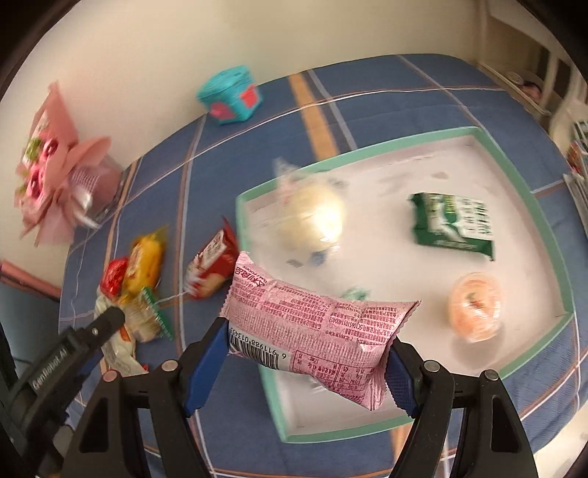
Question: Point to a green packet.
Answer: [453, 222]

Question: From where the camera sits, does the spot at pixel [463, 229] lie nearer than the spot at pixel [381, 79]? True or false?
Answer: True

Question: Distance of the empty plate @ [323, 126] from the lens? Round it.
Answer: I can't find the empty plate in this picture.

Question: Point to a red packet, then give the depth in centimeters.
Answer: [211, 268], 20cm

Question: Let me know the depth of the orange jelly cup. Round it.
Answer: 12cm

Question: is there a teal toy box here
True or false?
Answer: True

